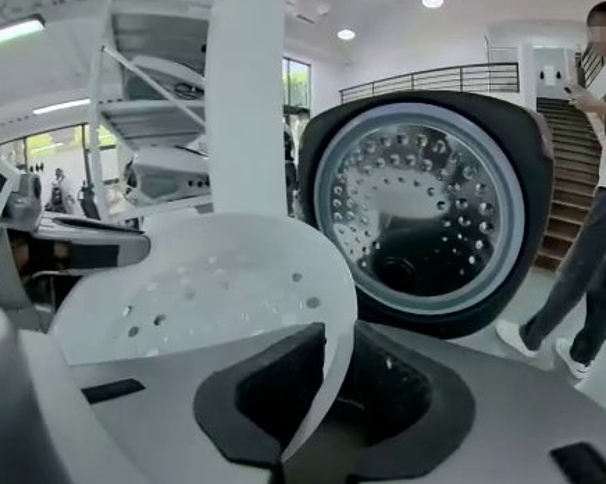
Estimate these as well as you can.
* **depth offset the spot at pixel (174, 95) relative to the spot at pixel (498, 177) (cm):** 59
